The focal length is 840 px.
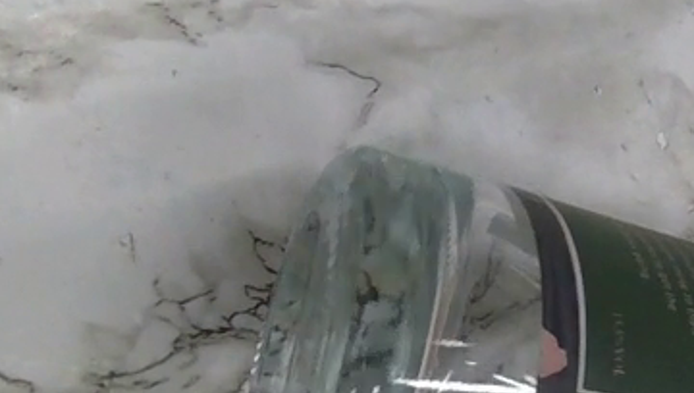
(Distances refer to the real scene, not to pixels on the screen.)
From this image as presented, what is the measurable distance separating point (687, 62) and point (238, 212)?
124 millimetres

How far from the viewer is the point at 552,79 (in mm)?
215

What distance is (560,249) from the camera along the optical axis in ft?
0.494

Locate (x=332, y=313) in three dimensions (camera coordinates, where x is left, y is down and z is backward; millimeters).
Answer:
(2, 19, -138)

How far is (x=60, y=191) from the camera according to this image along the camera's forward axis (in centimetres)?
20.3

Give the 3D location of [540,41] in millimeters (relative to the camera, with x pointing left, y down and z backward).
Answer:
(-49, -40, -213)

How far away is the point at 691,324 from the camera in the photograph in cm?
14.5

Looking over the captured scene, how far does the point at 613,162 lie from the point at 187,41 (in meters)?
0.110

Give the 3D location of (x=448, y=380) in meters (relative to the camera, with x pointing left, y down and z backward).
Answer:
(-0.016, 0.030, -0.133)

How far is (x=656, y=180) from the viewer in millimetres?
223

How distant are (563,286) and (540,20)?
3.60 inches

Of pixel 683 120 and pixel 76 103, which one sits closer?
pixel 76 103

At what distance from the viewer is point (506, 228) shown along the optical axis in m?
0.152

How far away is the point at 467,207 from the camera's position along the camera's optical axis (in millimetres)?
154

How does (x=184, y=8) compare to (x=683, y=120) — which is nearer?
(x=184, y=8)

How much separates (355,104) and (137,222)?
0.187 feet

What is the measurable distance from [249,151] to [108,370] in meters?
0.062

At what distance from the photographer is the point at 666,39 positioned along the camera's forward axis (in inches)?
8.58

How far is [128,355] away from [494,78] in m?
0.111

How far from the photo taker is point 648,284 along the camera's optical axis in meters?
0.150
